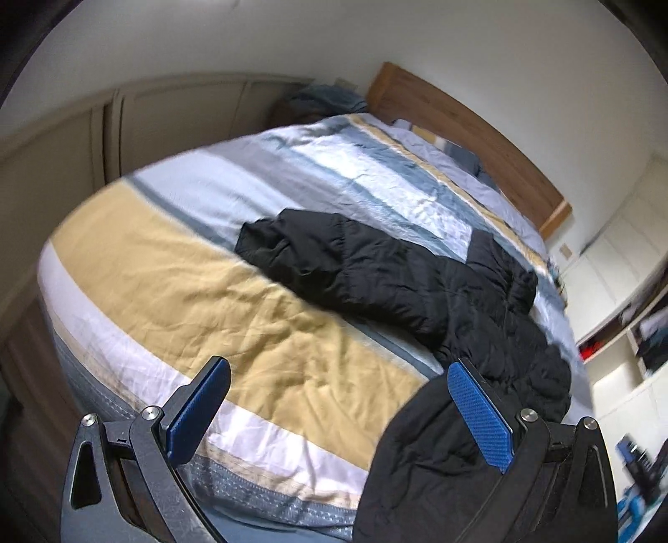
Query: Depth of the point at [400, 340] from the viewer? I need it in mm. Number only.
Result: 388
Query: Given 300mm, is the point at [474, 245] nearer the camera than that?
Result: no
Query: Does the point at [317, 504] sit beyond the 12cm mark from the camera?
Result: yes
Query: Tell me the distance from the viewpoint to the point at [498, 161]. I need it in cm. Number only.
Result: 148.2
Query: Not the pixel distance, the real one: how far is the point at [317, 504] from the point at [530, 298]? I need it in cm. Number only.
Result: 77.5
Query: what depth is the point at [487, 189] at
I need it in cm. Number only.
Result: 140.4
